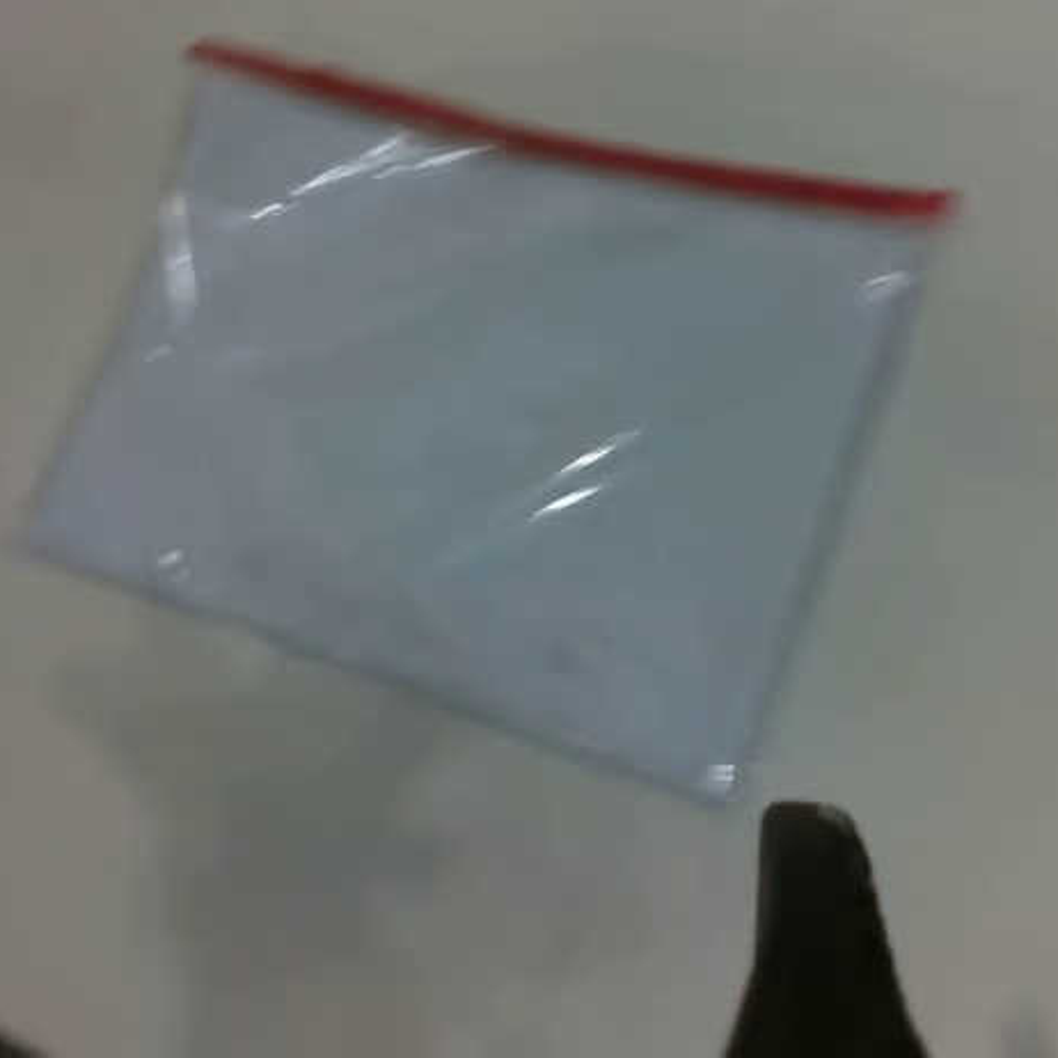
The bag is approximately 8.9 inches in width.
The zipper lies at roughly 21.7 inches from the camera.
